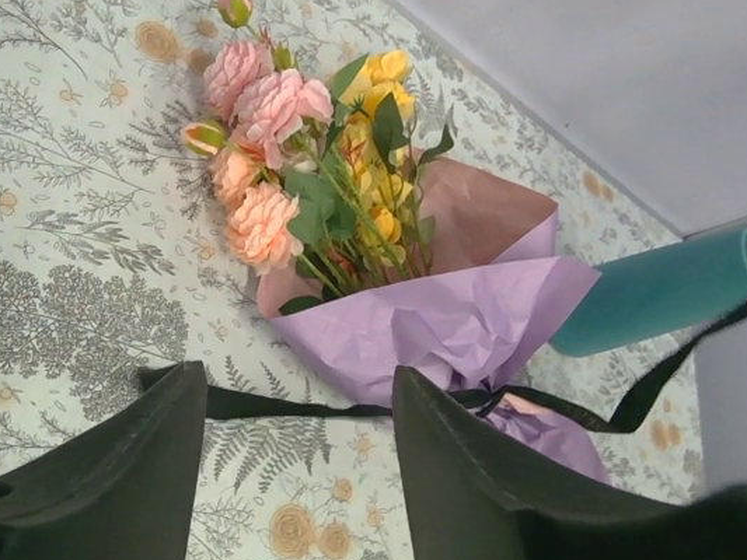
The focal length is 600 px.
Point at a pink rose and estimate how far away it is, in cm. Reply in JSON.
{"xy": [265, 245], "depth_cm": 45.2}
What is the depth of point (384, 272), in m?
0.532
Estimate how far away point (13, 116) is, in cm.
41.5
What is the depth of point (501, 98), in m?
0.782
